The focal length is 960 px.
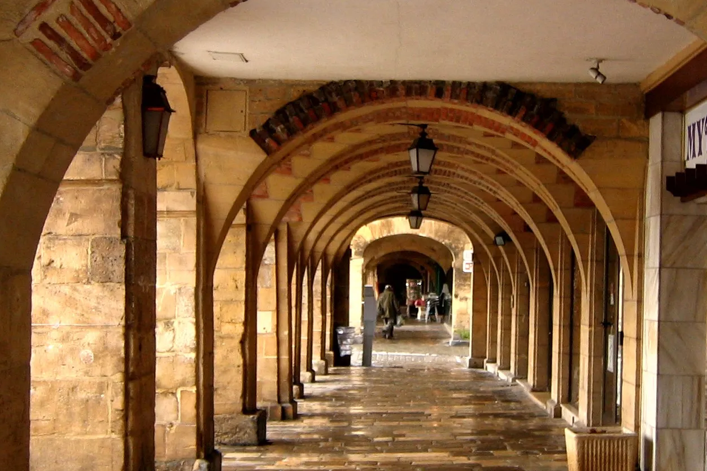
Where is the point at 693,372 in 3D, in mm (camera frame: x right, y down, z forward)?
(2402, 968, 6701)

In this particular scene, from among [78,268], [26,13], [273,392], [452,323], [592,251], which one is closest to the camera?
[26,13]

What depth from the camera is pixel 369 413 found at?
11733 millimetres

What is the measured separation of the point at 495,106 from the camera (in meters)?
7.13

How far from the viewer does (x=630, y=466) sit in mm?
6731

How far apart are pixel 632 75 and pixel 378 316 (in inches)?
1217

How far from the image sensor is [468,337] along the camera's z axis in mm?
25366

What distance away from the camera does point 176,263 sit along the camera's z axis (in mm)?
6915

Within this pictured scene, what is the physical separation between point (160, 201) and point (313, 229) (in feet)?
23.0

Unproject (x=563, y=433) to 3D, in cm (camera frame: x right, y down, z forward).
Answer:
(218, 205, 994)

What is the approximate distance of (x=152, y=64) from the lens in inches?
140

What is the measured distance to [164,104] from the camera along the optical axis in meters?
5.37

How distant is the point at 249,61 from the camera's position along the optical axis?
6.65 meters

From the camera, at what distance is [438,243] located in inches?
1136

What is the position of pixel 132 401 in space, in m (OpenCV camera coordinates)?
(-1.12, 0.85, 5.08)

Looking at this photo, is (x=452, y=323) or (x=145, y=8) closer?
(x=145, y=8)

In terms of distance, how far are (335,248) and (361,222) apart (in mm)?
754

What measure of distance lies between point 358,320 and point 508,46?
19195mm

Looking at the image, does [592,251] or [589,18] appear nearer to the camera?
[589,18]

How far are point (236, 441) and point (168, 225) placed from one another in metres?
2.98

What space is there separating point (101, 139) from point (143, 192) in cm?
43

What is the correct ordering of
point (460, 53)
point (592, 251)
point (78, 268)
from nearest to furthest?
point (78, 268) < point (460, 53) < point (592, 251)

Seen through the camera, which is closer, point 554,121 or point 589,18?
point 589,18
